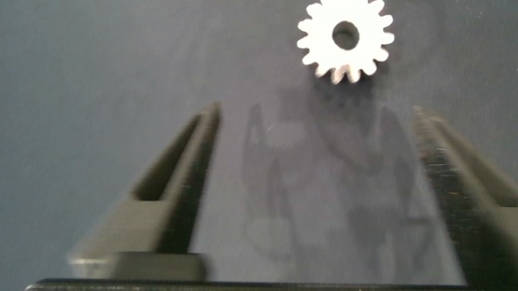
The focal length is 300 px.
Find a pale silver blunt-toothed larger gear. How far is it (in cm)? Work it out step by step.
Position in the image: (344, 14)
Endpoints: (303, 37), (390, 33)
Size in pixels = √((390 − 303)² + (37 − 33)²) = 87 px
Actual size ≈ 4.6 cm
Distance = focal length × actual size / size in pixels = 300 × 4.6 / 87 = 15.9 cm
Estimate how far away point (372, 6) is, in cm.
15.9
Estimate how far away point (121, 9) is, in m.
0.205
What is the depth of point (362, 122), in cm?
19.9
